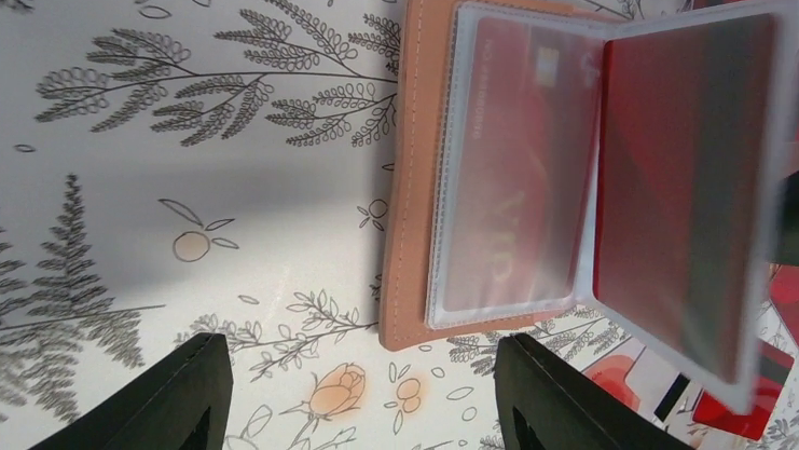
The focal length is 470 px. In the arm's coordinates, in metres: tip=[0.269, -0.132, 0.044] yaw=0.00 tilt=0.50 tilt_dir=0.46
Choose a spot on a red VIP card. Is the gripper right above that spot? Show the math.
Red VIP card: at (531, 116)
Going straight down, the gripper lands at: (302, 287)
Gap right in the image: about 0.070 m
Gap up in the image: about 0.045 m
Image right, in the arm's axes = (cos(yaw), sin(yaw)) = (cos(0.00), sin(0.00)) = (1.000, 0.000)
Image up, in the arm's axes = (-sin(yaw), cos(yaw)) = (0.000, 1.000)
Move = gap right * image right + gap up * image up = 0.070 * (1.000, 0.000) + 0.045 * (0.000, 1.000) = (0.070, 0.045) m
Target = tip + move = (0.269, -0.132) + (0.070, 0.045) = (0.339, -0.087) m
Distance to move = sqrt(0.070^2 + 0.045^2) = 0.083 m
Lined up (within 0.02 m)? 0.083 >= 0.02, so no
